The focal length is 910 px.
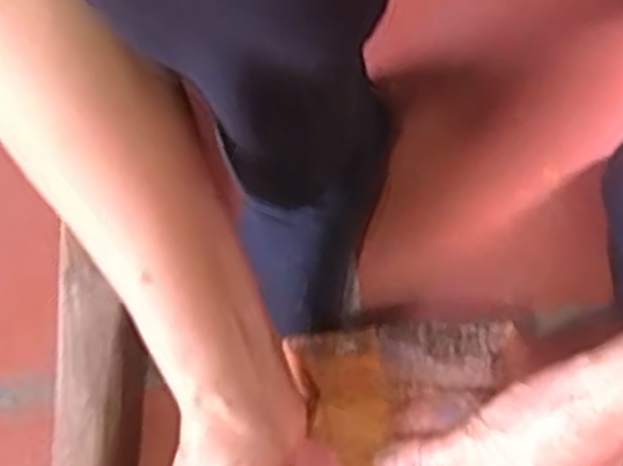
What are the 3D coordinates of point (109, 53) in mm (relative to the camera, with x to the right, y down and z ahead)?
(-74, -66, 353)

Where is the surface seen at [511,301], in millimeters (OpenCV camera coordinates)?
(116, 39, 517)

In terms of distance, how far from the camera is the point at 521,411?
363mm

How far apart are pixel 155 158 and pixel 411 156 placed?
8.75 inches

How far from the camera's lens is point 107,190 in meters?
0.360

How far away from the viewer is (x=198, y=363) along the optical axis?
1.234ft

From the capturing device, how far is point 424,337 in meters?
0.418

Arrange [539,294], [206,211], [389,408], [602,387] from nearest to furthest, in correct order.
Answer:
[602,387] < [206,211] < [389,408] < [539,294]

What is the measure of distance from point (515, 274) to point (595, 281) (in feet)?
0.151

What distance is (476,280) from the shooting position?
1.726 feet

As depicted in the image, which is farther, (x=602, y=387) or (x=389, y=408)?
(x=389, y=408)

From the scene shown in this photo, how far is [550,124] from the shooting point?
546 mm

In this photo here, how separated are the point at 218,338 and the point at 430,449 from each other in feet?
0.353

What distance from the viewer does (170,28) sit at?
0.278 m

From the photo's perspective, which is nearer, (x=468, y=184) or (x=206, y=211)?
(x=206, y=211)

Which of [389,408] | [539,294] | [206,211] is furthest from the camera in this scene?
[539,294]

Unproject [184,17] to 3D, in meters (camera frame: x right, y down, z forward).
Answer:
(-0.036, -0.061, 0.269)

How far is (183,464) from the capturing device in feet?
1.270

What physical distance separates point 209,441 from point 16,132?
143 millimetres

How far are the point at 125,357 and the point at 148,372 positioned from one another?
2.2 centimetres

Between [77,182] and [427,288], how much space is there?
236mm

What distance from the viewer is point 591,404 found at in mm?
343
